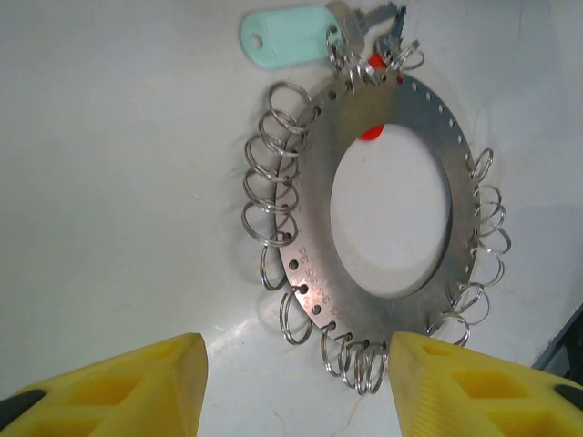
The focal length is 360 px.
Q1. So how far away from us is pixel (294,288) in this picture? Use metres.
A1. 0.148 m

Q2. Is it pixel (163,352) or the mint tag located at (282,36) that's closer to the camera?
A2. pixel (163,352)

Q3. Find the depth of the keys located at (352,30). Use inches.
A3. 6.6 in

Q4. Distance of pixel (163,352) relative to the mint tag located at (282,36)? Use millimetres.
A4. 127 mm

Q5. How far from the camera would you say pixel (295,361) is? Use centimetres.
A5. 14.9 cm

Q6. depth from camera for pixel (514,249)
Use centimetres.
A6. 24.2 cm

